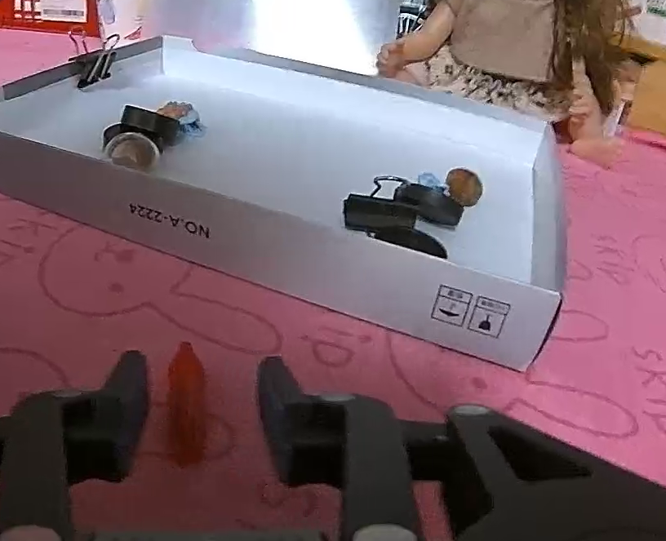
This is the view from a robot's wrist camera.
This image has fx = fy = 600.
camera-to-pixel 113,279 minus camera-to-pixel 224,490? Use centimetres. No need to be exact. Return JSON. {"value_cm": 7}
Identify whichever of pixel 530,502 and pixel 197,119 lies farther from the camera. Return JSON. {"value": "pixel 197,119"}
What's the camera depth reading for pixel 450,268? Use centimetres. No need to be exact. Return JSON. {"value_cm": 21}
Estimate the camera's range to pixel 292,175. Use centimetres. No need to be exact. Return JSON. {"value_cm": 33}
